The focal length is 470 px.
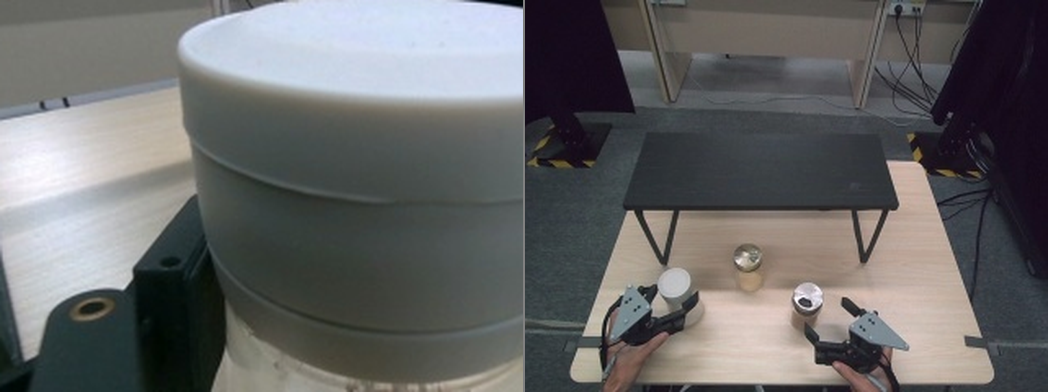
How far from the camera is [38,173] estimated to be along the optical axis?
36.6 cm

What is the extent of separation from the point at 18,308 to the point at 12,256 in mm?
48

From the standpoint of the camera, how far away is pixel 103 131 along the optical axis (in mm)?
432

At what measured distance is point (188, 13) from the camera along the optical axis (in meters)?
1.62

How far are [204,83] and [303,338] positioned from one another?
0.03m

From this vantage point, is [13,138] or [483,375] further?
[13,138]

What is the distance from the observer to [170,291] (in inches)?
2.90

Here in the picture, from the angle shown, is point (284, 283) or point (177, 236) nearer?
point (284, 283)

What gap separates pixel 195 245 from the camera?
0.08 metres

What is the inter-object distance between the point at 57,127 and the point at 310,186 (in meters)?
0.44

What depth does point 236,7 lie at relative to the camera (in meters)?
1.68

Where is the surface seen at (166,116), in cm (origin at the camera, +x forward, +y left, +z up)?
(45.7, 8.6, 7.4)

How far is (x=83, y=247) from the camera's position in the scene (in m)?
0.28

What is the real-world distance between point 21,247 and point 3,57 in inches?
54.63

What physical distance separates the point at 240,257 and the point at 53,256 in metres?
0.23

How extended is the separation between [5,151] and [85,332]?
38.7 cm

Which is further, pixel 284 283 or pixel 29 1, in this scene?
pixel 29 1

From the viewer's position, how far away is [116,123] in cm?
44.9

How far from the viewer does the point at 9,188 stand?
0.34 m

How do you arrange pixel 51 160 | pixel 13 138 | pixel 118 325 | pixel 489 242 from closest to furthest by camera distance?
pixel 489 242
pixel 118 325
pixel 51 160
pixel 13 138

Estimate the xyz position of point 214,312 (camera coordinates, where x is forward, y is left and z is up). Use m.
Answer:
(0.082, 0.008, -0.020)

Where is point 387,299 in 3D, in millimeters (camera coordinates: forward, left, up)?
(52, -14, -12)

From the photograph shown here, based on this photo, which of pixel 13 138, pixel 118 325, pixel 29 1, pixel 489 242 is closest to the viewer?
pixel 489 242
